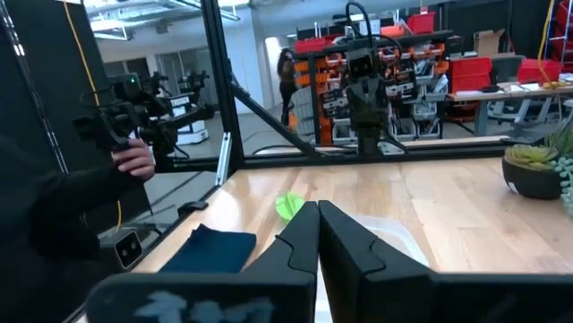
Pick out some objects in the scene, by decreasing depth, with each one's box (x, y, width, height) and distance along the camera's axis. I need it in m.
- cardboard box: [474, 29, 31, 28], 3.344 m
- red plastic bin: [295, 38, 37, 16], 2.500 m
- clear plastic tray: [389, 118, 27, 24], 2.284 m
- clear plastic tray: [416, 124, 25, 15], 2.222 m
- red plastic bin: [451, 74, 40, 19], 2.111 m
- red plastic bin: [517, 59, 45, 24], 2.105 m
- red plastic bin: [450, 57, 42, 20], 2.080 m
- clear plastic tray: [425, 87, 23, 15], 2.022 m
- red plastic bin: [407, 12, 28, 22], 2.014 m
- potted succulent plant: [502, 121, 71, 95], 0.435 m
- dark blue cloth: [160, 224, 96, 50], 0.425 m

